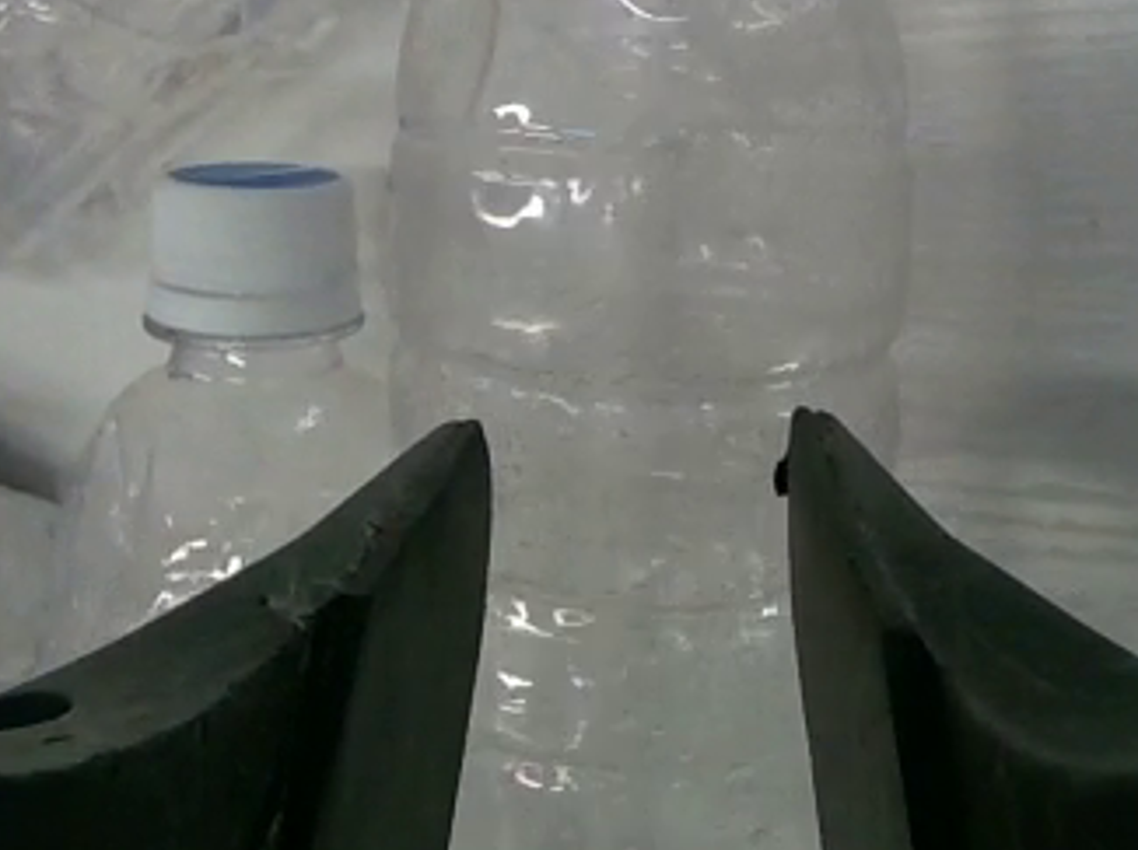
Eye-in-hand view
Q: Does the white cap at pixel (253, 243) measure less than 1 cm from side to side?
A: no
